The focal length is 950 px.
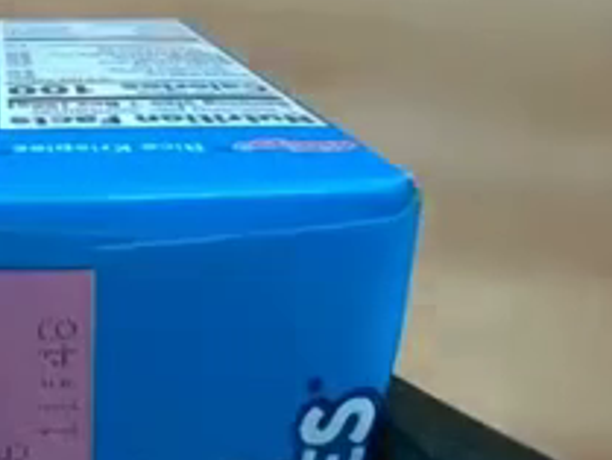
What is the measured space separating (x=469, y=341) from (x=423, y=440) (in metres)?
0.266

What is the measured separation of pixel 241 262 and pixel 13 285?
0.020 meters

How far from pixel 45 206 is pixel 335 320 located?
0.095 feet

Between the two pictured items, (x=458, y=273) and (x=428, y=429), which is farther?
(x=458, y=273)

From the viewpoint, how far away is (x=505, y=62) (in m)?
0.332

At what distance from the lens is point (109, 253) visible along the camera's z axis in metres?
0.082

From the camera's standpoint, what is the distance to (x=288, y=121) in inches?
4.28

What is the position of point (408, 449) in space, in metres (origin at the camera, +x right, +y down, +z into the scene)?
(0.009, 0.020, 0.090)

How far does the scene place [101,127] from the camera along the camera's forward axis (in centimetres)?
10.2

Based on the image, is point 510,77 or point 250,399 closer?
point 250,399

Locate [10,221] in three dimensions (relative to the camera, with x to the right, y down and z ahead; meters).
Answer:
(-0.025, -0.001, 0.078)

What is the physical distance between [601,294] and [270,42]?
141 mm

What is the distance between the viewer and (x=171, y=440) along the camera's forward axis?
90 millimetres

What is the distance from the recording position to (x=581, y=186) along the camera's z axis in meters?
0.344

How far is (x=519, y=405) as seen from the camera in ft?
1.178

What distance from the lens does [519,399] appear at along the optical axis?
35.9cm

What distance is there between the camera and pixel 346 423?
0.095 m

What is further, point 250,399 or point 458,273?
point 458,273

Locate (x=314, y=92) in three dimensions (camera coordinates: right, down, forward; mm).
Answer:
(2, -46, 326)

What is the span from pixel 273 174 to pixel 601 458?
30.9 centimetres
